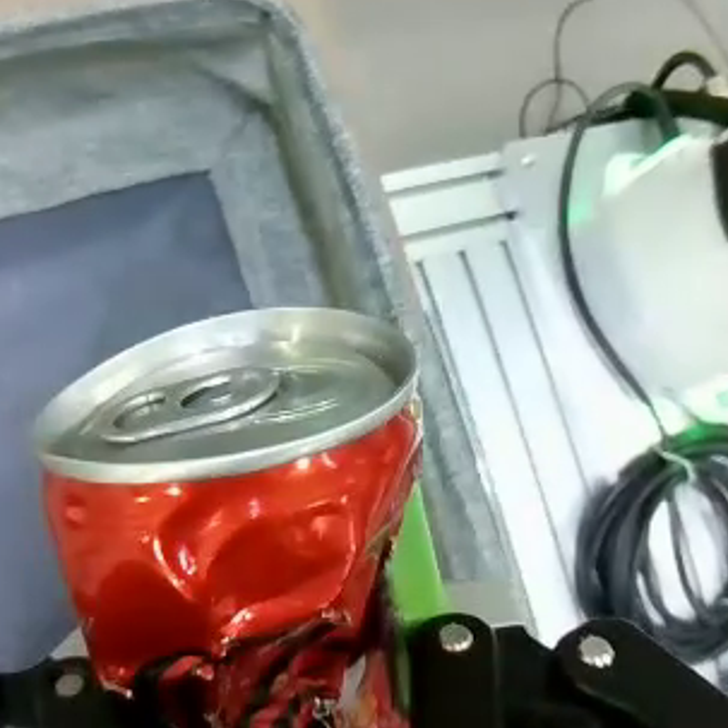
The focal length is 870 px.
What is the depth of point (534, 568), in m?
0.483
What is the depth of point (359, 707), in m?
0.109
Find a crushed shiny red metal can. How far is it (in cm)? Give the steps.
Pixel: (231, 573)
Edge pixels: (71, 595), (385, 574)
Size in pixels = sqrt((385 - 71)^2 + (595 - 574)^2) = 315 px
Actual size ≈ 4.4 cm
Distance = focal length * actual size / size in pixels = 870 * 4.4 / 315 = 12.2 cm
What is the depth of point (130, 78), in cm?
32.6
